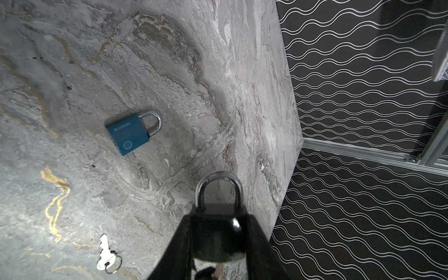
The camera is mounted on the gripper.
Q1. Please check if the blue padlock at [129, 134]'s width goes beyond 60 mm.
A. No B. Yes
A1. A

Q2. hey which is further back, the blue padlock at [129, 134] or the dark padlock at [213, 239]
A. the dark padlock B. the blue padlock
A2. B

Q3. How much distance separates the camera from the spare key at [105, 254]?
A. 194 mm B. 311 mm
A3. A

